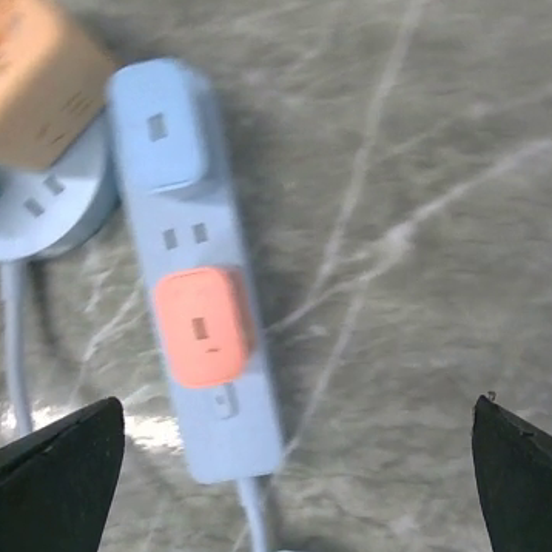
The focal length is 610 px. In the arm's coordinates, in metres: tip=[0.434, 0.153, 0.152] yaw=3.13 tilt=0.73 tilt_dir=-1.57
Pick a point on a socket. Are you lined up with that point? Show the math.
Socket: at (165, 117)
Going straight down, the gripper lands at: (312, 334)
Gap right in the image: about -0.047 m
Gap up in the image: about 0.084 m
Image right, in the arm's axes = (cos(yaw), sin(yaw)) = (cos(3.13), sin(3.13)) = (-1.000, 0.012)
Image up, in the arm's axes = (-sin(yaw), cos(yaw)) = (-0.012, -1.000)
Move = gap right * image right + gap up * image up = -0.047 * (-1.000, 0.012) + 0.084 * (-0.012, -1.000) = (0.046, -0.085) m
Goal = tip + move = (0.434, 0.153) + (0.046, -0.085) = (0.480, 0.068) m
Length of the move = sqrt(0.046^2 + (-0.085)^2) = 0.097 m
Lined up (within 0.02 m)? 0.097 >= 0.02, so no
